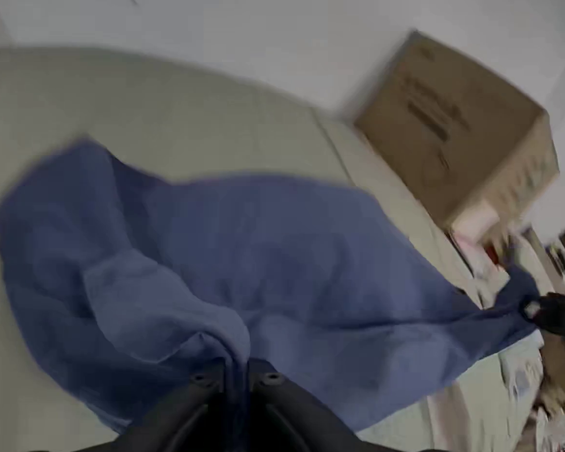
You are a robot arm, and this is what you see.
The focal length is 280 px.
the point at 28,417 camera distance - 8.5 cm.
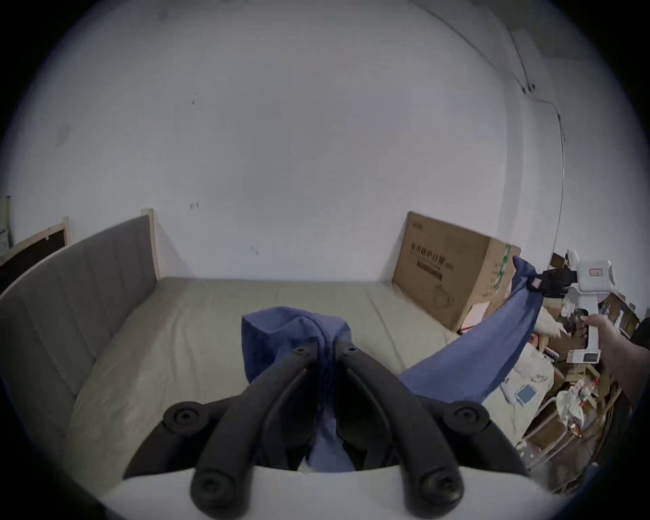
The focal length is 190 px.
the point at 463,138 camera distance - 104.6 cm.
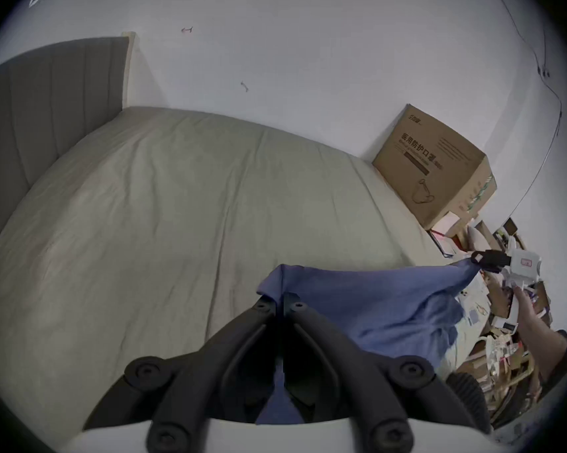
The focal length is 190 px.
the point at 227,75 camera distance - 63.9 cm.
